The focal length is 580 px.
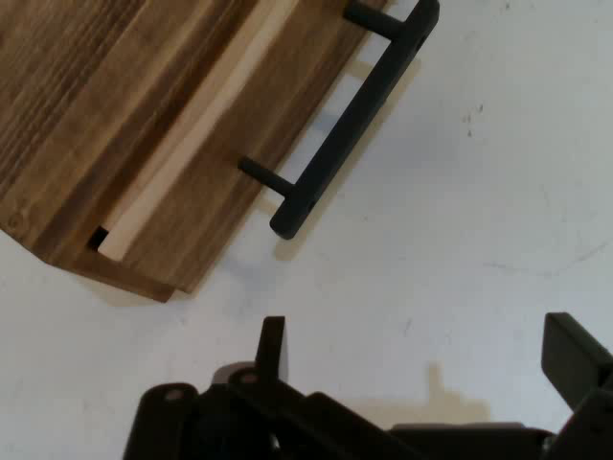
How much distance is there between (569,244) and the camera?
0.384 meters

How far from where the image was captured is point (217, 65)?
0.334 meters

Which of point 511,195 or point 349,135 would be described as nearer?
point 349,135

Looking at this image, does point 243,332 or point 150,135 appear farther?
point 243,332

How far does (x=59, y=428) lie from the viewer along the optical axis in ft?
1.393

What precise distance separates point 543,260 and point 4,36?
0.365 meters

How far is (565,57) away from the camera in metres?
0.420

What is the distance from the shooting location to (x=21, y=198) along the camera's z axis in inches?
12.51

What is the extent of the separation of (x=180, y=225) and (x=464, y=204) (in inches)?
7.67

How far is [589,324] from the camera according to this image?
368 millimetres

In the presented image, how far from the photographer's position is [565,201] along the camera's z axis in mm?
392

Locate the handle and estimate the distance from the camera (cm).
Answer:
[349, 121], 36.1 cm

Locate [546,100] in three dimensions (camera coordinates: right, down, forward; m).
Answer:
(0.169, -0.092, 0.414)

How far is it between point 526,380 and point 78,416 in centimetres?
31.2

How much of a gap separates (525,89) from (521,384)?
8.12 inches

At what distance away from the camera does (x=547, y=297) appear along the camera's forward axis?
0.378 metres

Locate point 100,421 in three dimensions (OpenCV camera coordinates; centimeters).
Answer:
(-14.9, 13.8, 42.0)

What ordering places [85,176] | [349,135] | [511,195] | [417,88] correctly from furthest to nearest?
[417,88] > [511,195] > [349,135] > [85,176]
